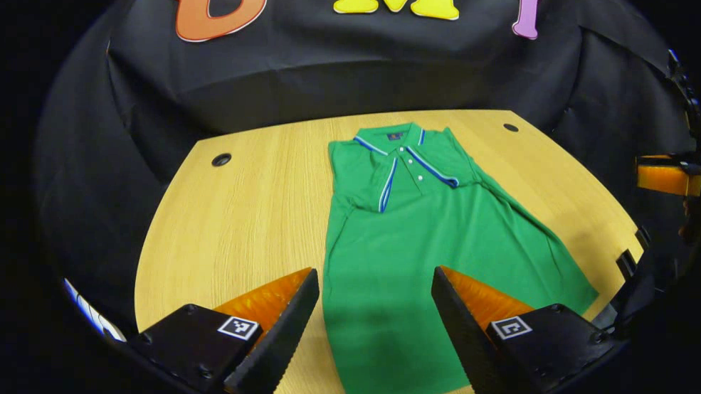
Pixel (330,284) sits 0.261 m from the camera.
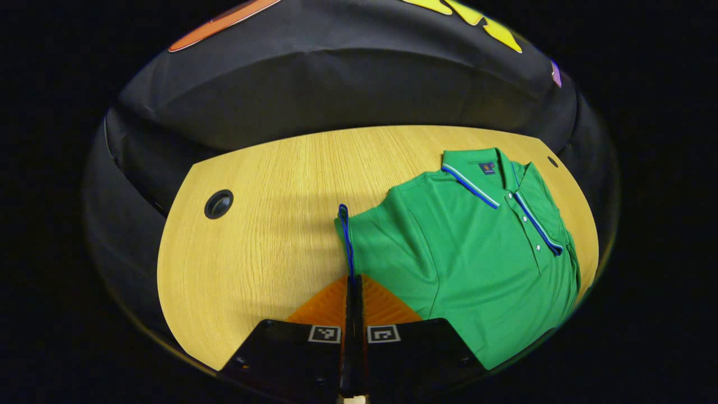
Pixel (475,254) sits 0.157 m from the camera.
